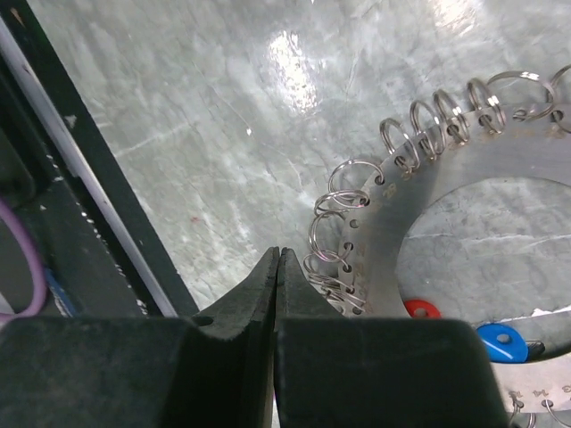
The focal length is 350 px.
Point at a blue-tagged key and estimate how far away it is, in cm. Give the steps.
Pixel: (506, 347)
Edges: (494, 323), (513, 362)
Span in the image = sqrt((513 - 494)^2 + (362 - 323)^2) = 43 px
Physical span: about 2.0 cm
Depth = focal length * physical span / span in the image = 350 * 2.0 / 43 = 16.3 cm
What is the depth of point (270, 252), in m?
0.136
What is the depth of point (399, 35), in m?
0.132
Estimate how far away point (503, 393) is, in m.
0.164
